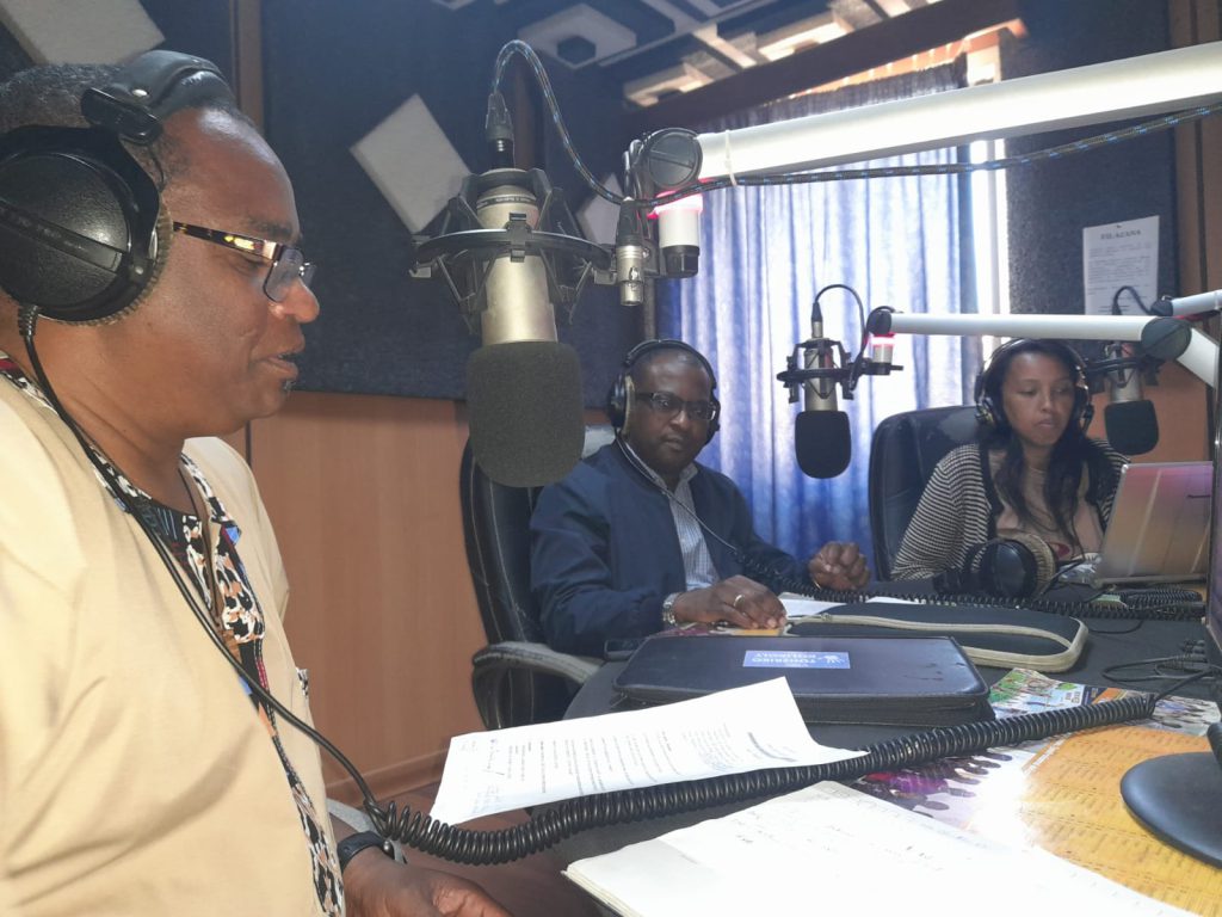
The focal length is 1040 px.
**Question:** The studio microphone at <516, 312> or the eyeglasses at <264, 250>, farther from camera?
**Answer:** the eyeglasses

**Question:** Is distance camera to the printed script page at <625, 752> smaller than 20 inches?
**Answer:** no

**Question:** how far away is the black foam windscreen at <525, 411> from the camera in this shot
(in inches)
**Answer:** 29.7 inches

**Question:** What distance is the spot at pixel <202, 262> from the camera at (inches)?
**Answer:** 30.1 inches

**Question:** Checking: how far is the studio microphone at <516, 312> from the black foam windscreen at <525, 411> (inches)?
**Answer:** 3.6 inches

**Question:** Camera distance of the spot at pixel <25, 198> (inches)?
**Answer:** 26.4 inches

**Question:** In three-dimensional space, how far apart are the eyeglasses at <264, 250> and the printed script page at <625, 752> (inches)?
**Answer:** 18.1 inches

